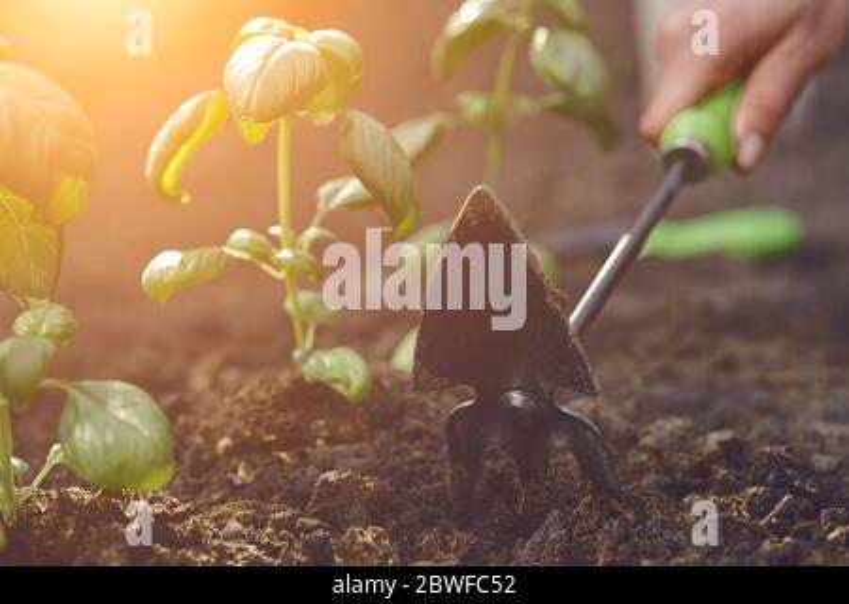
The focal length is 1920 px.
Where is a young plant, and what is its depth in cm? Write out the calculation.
Location: (259, 108)
Edges: (278, 21), (308, 380)
Size in the image = sqrt((308 - 278)^2 + (380 - 21)^2) = 360 px
Real size: about 15.3 cm
Distance from the camera = focal length * real size / size in the image = 1920 * 15.3 / 360 = 81.6 cm
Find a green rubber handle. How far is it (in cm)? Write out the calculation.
Location: (729, 234)
Edges: (646, 244), (802, 229)
Size in the image = sqrt((802 - 646)^2 + (244 - 229)^2) = 157 px
Real size: about 11.5 cm
Distance from the camera = focal length * real size / size in the image = 1920 * 11.5 / 157 = 140.6 cm
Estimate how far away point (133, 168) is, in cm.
151.7
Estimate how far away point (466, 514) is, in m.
0.806
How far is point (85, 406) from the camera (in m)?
0.747
